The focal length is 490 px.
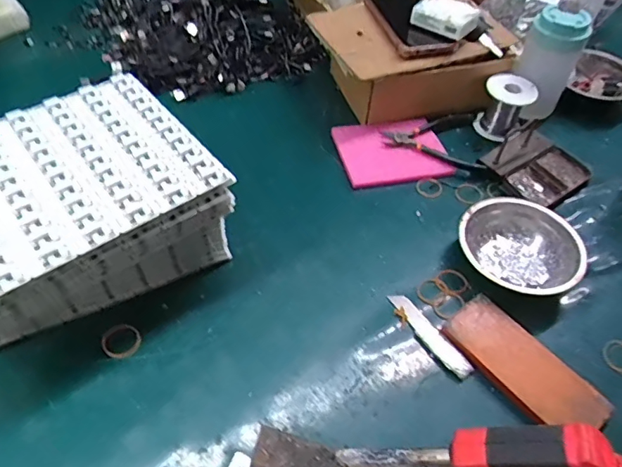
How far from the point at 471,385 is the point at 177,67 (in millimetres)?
567

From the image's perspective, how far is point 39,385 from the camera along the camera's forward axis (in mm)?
439

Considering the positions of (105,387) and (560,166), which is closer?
(105,387)

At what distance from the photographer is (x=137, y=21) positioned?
78.9 cm

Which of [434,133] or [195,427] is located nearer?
[195,427]

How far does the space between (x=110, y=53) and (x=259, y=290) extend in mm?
482

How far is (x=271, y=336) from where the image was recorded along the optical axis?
480 mm

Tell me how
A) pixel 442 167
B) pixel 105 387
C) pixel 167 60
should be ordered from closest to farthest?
pixel 105 387, pixel 442 167, pixel 167 60

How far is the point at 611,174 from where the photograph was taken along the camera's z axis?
646 millimetres

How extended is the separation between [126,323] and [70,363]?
0.06 meters

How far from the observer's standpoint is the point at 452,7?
24.50 inches

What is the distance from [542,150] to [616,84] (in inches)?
7.35

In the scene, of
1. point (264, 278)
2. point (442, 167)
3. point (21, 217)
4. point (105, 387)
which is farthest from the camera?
point (442, 167)

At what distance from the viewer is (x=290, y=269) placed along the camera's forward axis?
0.55 metres

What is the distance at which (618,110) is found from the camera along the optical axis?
2.313 ft

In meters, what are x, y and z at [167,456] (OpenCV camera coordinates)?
(-0.119, 0.184, 0.408)

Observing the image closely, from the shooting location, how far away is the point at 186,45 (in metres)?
0.75

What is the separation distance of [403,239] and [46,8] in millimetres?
744

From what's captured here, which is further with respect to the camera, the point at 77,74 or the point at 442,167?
the point at 77,74

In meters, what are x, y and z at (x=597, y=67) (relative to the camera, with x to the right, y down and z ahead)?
(0.439, -0.255, 0.756)

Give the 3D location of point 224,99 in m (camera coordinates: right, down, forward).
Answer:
(-0.125, -0.192, 0.706)

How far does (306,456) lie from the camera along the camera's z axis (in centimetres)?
39.4

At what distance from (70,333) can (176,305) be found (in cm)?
10.2
